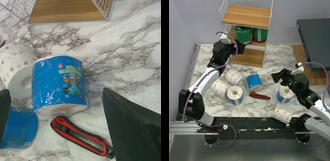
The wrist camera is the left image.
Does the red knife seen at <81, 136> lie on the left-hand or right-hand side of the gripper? right
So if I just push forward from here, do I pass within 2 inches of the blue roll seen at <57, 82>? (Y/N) N
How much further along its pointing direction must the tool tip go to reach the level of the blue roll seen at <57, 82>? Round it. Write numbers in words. four inches
